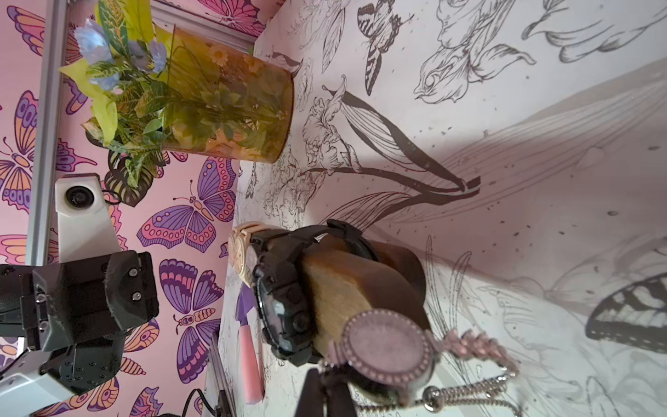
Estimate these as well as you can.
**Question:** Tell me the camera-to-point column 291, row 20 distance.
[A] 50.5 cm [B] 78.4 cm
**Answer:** [A]

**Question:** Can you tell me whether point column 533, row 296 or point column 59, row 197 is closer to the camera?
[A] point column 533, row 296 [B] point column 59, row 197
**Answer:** [A]

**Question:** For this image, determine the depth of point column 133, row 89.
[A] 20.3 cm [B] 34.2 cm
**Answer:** [B]

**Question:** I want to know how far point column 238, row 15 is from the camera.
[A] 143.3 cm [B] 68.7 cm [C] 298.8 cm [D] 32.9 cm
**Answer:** [B]

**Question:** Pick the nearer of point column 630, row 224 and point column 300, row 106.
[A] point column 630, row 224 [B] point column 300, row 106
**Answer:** [A]

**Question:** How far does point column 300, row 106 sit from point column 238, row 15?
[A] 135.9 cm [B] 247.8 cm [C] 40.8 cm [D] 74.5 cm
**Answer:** [C]

